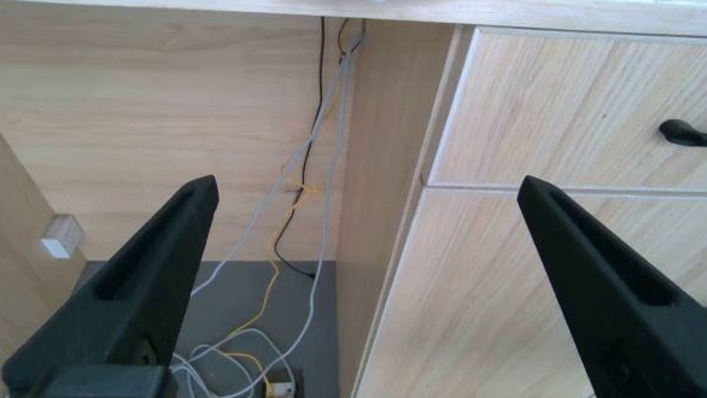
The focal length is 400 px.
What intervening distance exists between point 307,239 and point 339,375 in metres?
0.353

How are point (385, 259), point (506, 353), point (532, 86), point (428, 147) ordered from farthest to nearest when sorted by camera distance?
1. point (506, 353)
2. point (385, 259)
3. point (428, 147)
4. point (532, 86)

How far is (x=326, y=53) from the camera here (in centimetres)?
71.2

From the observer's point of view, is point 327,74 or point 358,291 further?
point 327,74

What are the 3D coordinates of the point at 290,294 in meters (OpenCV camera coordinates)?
(-0.175, 0.266, 1.091)

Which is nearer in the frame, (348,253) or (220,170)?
(348,253)

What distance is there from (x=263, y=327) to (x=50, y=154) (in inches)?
24.85

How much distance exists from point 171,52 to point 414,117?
1.811 ft

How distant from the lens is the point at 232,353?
3.236 feet

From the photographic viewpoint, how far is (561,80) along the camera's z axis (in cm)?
27.9

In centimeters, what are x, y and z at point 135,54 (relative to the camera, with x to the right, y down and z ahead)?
(-38.8, -25.5, 70.6)

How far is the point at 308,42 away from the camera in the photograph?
0.705 m

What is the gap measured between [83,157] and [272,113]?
1.429 feet

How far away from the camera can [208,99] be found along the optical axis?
77.7 cm

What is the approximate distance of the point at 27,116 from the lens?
0.781 metres

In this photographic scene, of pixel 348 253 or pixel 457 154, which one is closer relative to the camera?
pixel 457 154

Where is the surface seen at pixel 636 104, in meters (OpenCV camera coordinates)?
(0.204, -0.068, 0.298)

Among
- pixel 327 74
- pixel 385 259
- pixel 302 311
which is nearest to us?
pixel 385 259

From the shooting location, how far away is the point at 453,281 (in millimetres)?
442

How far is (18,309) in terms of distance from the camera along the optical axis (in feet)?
2.819

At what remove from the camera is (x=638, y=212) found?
40.3cm

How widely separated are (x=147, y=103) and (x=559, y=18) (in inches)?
29.53

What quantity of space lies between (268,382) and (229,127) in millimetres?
602
